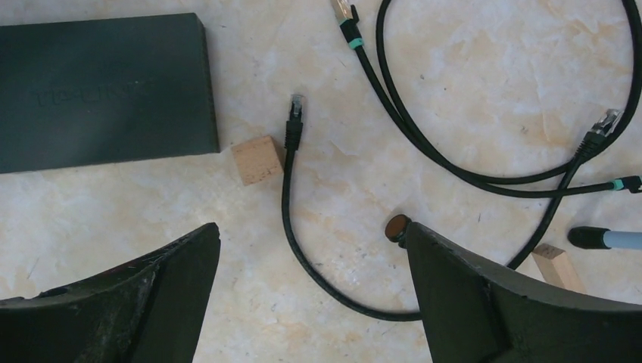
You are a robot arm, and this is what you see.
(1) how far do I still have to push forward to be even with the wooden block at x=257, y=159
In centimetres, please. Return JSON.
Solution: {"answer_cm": 8.5}
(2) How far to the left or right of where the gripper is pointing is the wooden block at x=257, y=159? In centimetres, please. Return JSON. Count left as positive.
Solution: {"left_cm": 4.1}
